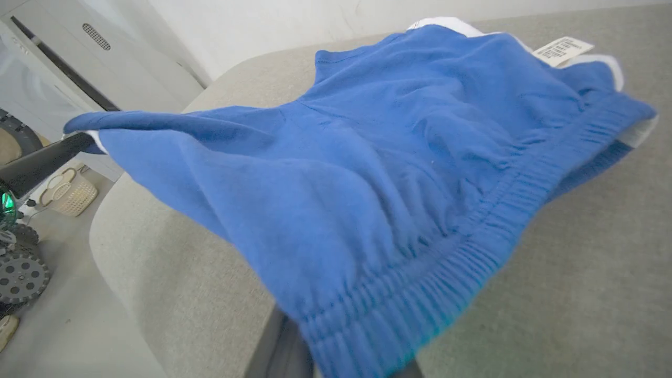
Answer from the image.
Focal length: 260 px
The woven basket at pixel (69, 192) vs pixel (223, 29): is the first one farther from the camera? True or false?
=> true
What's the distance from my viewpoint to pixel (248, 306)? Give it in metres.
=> roughly 0.194 metres
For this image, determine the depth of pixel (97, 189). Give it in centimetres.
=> roughly 153.6 centimetres
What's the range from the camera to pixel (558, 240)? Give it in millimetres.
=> roughly 130 millimetres
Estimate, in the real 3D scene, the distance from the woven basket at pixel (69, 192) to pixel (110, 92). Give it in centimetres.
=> roughly 105.9 centimetres
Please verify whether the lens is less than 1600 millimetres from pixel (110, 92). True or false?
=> true
